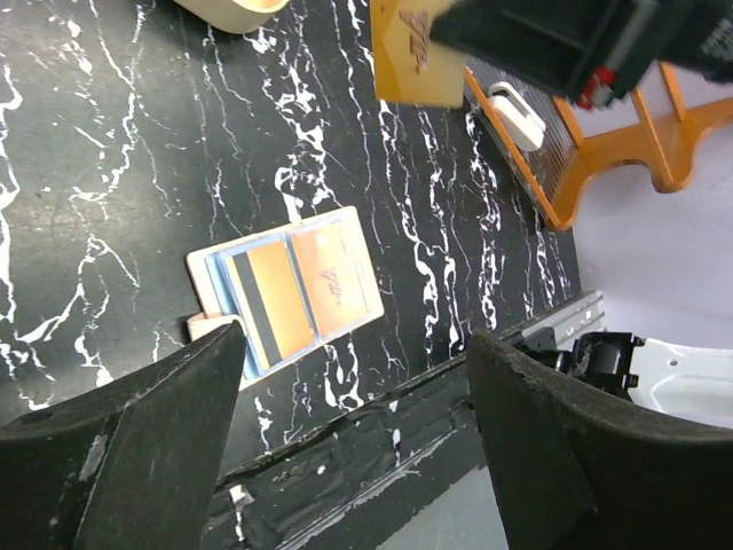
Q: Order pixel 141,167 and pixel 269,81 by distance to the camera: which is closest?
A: pixel 141,167
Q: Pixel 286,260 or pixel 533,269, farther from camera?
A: pixel 533,269
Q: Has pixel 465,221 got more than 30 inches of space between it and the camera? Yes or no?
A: No
